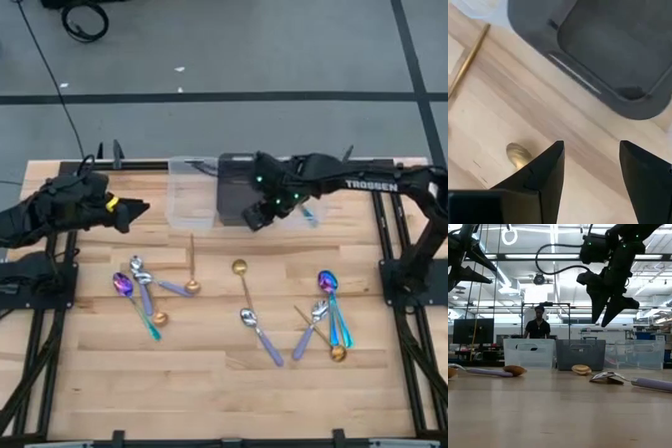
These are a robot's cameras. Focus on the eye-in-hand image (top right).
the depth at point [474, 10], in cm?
Looks like 17.0 cm.

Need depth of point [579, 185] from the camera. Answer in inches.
Maybe 9.3 in.

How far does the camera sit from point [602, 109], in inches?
8.8 in.

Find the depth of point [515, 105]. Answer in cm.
I'd estimate 25.4 cm.

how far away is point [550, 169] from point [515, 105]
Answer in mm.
Just about 193 mm.

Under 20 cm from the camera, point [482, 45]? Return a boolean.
False

